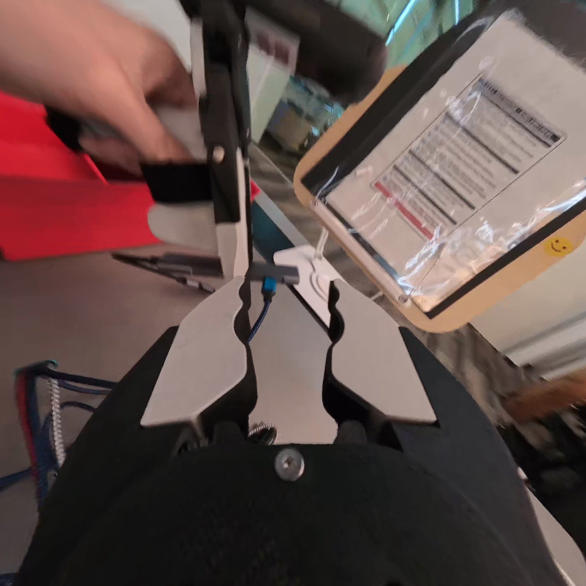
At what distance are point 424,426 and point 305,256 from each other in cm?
49.2

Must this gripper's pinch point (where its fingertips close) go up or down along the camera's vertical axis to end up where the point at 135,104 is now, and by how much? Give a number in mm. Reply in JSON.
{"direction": "up", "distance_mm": 82}

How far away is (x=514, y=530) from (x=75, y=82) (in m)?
0.197

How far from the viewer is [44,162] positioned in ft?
1.023

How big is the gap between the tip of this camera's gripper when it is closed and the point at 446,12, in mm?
7017

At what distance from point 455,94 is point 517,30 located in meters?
0.081

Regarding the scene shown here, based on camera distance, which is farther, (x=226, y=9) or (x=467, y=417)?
(x=226, y=9)

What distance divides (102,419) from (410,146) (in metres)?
0.419

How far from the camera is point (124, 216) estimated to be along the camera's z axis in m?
0.261

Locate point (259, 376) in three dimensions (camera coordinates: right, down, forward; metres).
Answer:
(-0.041, 0.102, 0.301)

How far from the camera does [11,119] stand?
0.286 metres

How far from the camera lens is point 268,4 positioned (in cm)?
12.1

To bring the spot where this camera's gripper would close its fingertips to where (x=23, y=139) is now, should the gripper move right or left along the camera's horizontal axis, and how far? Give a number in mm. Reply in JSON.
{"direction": "left", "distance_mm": 334}

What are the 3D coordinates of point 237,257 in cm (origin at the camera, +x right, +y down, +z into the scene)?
(-3.6, -2.3, 16.1)

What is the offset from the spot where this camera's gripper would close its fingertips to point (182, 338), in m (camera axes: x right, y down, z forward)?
(-0.038, 0.023, -0.058)

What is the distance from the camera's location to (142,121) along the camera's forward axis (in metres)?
0.120

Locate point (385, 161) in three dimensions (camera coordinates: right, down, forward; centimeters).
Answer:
(13.2, -18.7, 35.0)

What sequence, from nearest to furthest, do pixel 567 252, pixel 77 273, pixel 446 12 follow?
pixel 77 273 → pixel 567 252 → pixel 446 12

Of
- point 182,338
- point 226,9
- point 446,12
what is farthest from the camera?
point 446,12

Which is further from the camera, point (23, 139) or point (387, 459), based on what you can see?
point (23, 139)

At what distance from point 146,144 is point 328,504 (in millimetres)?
160

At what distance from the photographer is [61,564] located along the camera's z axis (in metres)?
0.041

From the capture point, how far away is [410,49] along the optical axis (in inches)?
183.39

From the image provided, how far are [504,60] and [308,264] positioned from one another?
0.387 meters

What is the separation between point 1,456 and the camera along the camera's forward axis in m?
0.160

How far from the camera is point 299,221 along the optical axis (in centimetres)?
244.8

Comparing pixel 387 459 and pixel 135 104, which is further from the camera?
pixel 135 104
